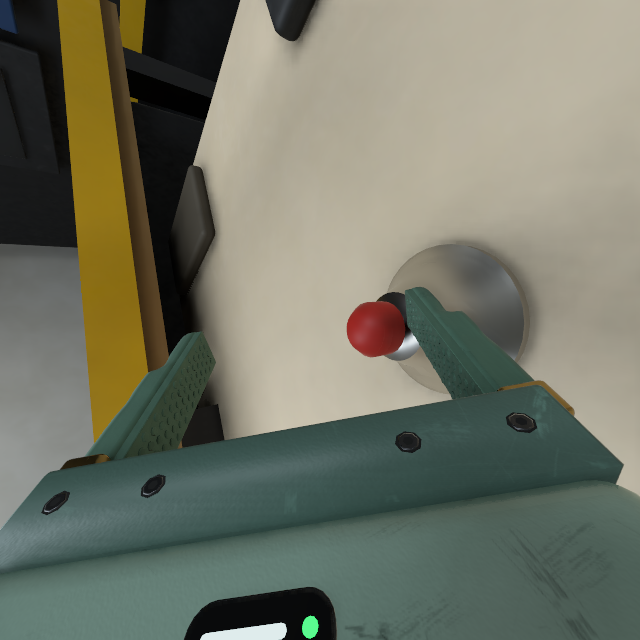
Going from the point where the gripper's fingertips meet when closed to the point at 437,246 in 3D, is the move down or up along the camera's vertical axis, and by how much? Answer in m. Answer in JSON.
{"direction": "up", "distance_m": 0.053}

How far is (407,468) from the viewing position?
52mm

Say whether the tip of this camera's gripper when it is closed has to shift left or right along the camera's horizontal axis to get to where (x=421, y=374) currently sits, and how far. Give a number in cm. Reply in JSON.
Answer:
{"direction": "right", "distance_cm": 7.5}

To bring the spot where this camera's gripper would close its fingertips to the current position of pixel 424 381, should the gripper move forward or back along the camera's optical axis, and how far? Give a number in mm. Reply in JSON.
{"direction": "forward", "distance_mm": 58}

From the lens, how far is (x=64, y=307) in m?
2.534

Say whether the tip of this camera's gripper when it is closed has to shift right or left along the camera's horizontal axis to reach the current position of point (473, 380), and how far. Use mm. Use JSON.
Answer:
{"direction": "right", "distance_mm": 50}

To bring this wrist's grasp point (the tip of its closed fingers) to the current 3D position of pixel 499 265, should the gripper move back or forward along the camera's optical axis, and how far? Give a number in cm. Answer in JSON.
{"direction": "forward", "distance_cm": 1.9}

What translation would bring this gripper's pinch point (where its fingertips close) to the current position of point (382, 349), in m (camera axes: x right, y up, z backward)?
(0.039, -0.011, -0.003)

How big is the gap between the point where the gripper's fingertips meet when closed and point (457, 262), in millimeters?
102

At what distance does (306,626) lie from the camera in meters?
0.036

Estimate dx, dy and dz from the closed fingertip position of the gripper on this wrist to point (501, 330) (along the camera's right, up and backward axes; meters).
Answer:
(0.107, -0.002, -0.014)

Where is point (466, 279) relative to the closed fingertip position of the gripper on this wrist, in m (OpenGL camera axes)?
(0.091, 0.027, -0.021)

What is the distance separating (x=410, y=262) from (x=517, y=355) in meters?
0.089

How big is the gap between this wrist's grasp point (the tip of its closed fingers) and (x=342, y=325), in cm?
14.8

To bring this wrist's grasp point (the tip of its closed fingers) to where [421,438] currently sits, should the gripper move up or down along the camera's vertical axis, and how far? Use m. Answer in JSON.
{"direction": "down", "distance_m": 0.018}

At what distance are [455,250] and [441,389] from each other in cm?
9.1

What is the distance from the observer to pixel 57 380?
7.703ft

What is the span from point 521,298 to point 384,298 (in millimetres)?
73

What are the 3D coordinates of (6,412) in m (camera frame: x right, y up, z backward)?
(-2.216, -0.654, -2.140)

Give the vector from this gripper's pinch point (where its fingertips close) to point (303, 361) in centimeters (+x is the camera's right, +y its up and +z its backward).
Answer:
(-1.2, -4.5, -20.7)
